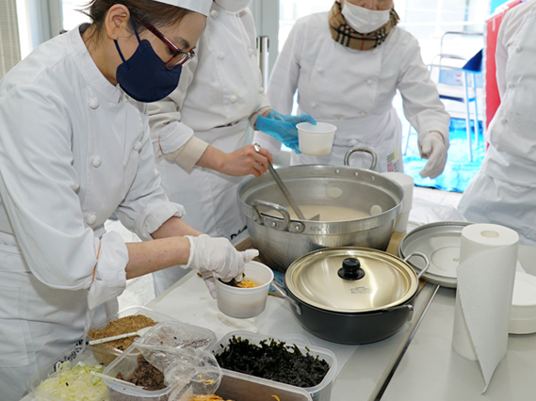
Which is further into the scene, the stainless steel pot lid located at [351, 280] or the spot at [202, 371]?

As for the stainless steel pot lid located at [351, 280] and the spot at [202, 371], the farther away is the stainless steel pot lid located at [351, 280].

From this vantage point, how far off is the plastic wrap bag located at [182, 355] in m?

From the look of it, the plastic wrap bag located at [182, 355] is 1.46 meters from the camera.

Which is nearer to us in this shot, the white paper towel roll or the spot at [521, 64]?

Of the white paper towel roll and the spot at [521, 64], nearest the camera position is the white paper towel roll.

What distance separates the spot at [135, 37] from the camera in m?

Along the camera's viewing axis, the spot at [135, 37] is 1.54 meters out.

